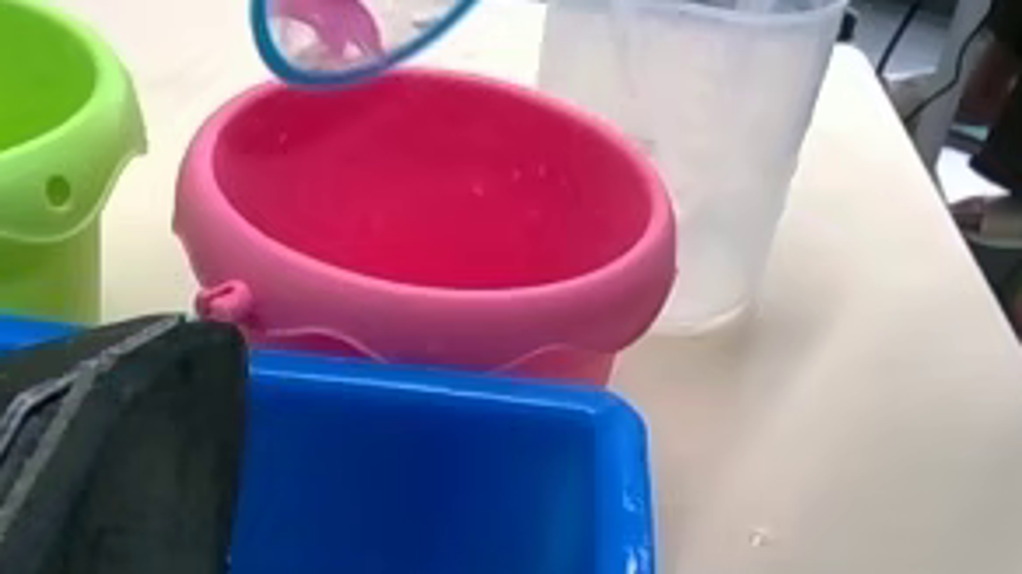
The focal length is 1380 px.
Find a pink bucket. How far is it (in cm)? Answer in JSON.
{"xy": [456, 222], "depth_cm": 38.7}
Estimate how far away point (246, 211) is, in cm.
33.3
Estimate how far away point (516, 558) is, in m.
0.301
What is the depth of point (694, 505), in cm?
39.2
